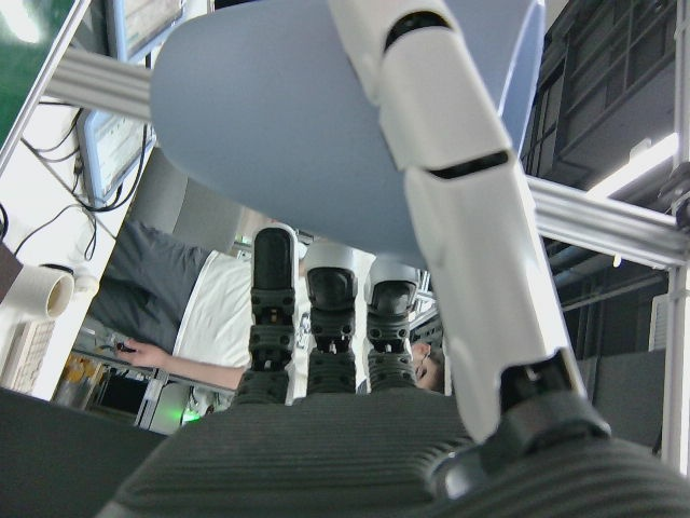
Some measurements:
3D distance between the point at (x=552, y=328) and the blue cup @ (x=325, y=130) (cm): 8.7
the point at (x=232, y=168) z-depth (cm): 19.7
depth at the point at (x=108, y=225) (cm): 119.2
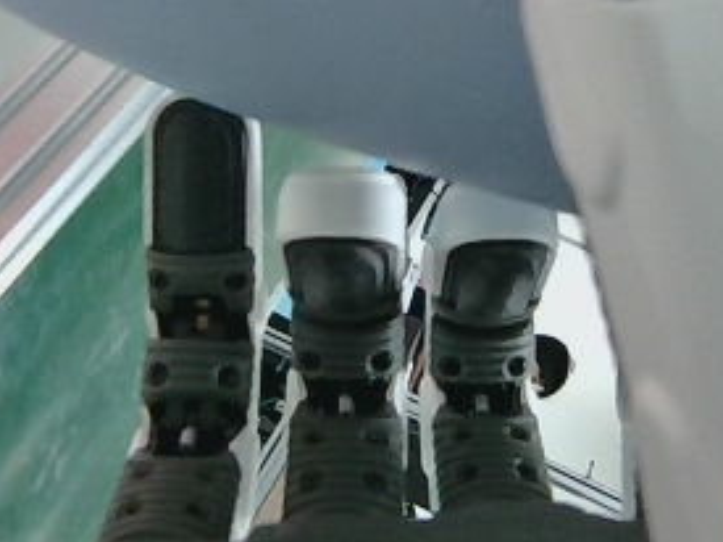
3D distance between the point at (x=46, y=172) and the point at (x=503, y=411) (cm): 20.0
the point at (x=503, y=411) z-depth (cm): 21.1
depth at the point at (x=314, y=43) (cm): 13.0
